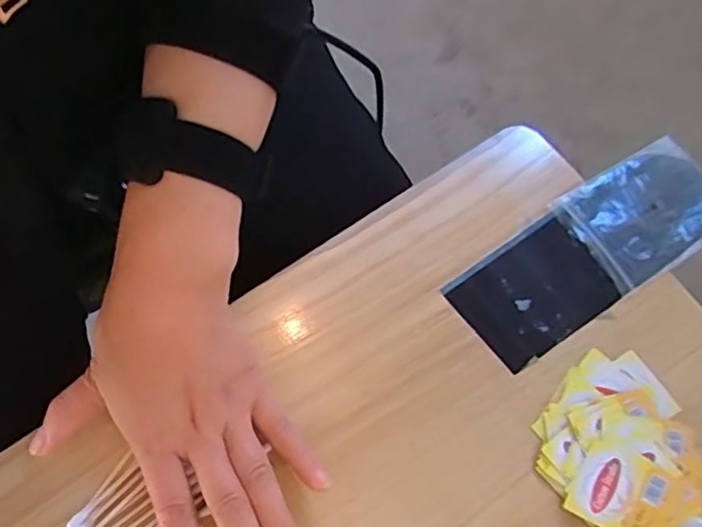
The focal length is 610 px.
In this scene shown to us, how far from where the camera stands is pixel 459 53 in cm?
110.1

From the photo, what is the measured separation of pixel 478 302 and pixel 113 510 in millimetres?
223

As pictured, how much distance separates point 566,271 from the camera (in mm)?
370

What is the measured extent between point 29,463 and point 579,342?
11.74 inches

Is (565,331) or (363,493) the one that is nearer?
(363,493)

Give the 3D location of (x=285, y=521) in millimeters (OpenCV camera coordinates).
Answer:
(-31, 121, 272)

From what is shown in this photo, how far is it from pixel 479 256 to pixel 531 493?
129 millimetres

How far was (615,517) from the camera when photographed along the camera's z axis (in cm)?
31.7

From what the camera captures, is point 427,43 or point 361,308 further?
point 427,43

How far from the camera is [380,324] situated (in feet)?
1.113

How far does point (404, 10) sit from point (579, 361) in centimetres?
92.5

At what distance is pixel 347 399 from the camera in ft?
1.044

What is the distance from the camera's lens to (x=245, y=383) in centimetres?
29.0

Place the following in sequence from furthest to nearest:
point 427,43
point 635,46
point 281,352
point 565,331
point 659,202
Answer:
1. point 635,46
2. point 427,43
3. point 659,202
4. point 565,331
5. point 281,352

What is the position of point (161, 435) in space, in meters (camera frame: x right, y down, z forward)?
(-0.089, 0.081, 0.267)

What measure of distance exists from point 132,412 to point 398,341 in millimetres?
147

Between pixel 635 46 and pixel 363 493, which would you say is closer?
pixel 363 493

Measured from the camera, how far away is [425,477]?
0.308m

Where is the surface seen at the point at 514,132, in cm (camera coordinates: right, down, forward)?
(9.3, -7.5, 40.6)

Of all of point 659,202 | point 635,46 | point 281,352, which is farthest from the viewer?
point 635,46

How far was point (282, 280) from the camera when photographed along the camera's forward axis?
0.337 metres

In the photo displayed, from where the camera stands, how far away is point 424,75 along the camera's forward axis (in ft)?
3.589

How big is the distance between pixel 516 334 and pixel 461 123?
0.747 metres
